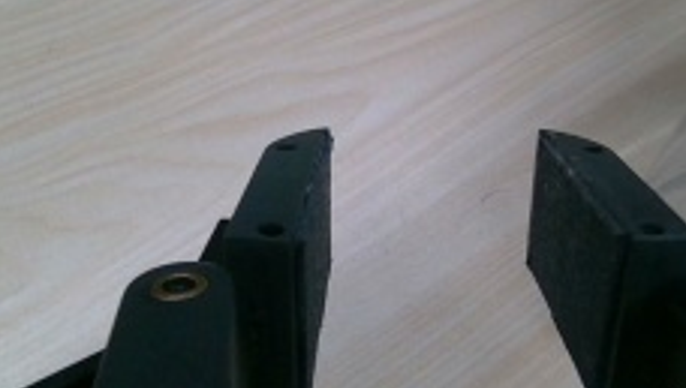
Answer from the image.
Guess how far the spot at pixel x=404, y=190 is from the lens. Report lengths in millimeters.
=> About 220 mm
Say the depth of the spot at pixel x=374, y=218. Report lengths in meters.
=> About 0.213 m
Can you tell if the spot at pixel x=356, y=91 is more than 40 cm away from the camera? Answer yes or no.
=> No
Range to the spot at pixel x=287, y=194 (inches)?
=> About 3.6 in
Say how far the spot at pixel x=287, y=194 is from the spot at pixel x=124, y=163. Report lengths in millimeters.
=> About 143 mm
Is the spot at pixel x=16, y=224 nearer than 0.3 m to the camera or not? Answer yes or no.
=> Yes
